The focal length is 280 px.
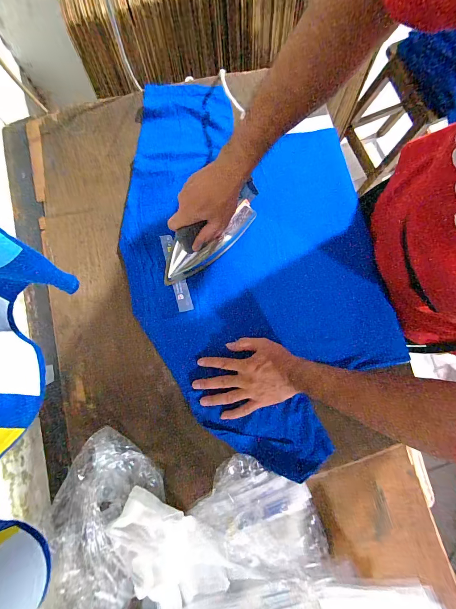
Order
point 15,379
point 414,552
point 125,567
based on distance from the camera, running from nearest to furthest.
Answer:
point 15,379 → point 125,567 → point 414,552

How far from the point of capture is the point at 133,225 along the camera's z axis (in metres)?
0.541

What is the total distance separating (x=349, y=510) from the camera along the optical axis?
1.569 ft

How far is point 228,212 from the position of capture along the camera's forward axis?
0.410 m

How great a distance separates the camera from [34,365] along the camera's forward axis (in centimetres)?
25.6

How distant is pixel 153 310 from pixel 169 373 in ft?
0.378

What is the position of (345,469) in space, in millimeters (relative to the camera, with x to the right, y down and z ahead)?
(201, 282, 483)

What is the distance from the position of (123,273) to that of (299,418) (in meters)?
0.416

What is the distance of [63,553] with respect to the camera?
0.376 meters

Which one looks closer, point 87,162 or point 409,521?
point 409,521

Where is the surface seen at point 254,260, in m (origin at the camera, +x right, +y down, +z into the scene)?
(0.051, -0.086, 0.546)

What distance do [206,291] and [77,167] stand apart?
361 millimetres

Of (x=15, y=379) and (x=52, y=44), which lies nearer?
(x=15, y=379)

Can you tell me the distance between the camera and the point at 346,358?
510 millimetres

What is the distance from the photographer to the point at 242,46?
720mm

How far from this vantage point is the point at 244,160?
0.363 meters

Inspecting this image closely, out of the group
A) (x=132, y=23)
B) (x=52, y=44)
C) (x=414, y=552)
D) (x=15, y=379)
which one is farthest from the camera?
(x=52, y=44)

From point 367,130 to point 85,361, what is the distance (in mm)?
1719

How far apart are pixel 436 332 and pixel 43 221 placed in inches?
29.17

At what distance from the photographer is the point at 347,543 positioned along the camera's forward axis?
1.515 feet

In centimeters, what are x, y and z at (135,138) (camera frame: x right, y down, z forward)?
(-18.4, -33.1, 56.5)

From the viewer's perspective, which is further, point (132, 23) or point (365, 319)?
point (132, 23)

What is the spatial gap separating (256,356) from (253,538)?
0.278m
